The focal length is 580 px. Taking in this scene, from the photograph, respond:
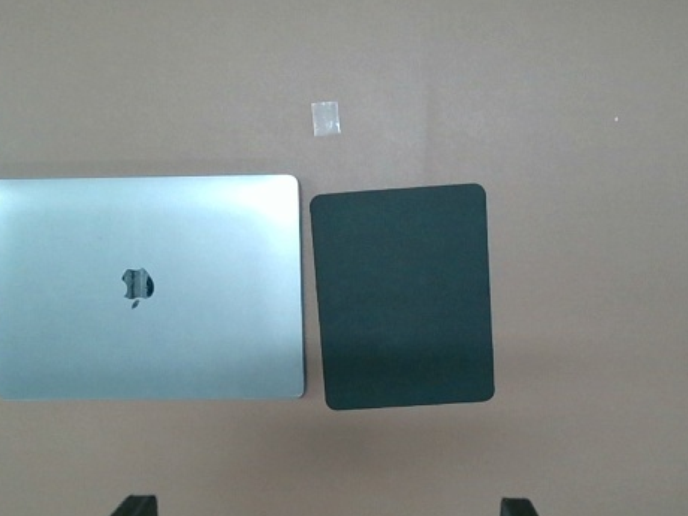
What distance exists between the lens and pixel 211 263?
54.7 cm

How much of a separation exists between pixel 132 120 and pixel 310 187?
17.7 centimetres

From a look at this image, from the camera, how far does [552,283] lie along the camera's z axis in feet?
1.759

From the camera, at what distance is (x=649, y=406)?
0.537 meters

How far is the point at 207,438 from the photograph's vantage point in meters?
0.566

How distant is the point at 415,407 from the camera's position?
55.1 centimetres

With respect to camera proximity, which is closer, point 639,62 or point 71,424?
point 639,62

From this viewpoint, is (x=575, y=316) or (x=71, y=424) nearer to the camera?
(x=575, y=316)

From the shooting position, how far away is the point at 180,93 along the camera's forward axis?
549 mm

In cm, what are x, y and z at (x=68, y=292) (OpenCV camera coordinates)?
(-26.3, 3.3, 56.0)

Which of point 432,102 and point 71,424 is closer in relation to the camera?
point 432,102

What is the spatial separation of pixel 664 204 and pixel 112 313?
0.528 meters

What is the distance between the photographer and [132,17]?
54.8cm

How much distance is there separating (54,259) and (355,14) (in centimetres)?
36.1

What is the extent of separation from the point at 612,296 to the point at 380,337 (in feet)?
0.727

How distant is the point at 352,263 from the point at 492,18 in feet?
0.836

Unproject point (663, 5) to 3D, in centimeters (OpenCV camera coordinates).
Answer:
(28.5, -22.5, 51.6)

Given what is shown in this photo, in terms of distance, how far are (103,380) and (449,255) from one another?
0.354m

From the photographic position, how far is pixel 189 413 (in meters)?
0.565

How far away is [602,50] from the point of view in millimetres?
522

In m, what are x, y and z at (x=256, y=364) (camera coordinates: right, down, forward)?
(-0.083, 0.102, 0.551)
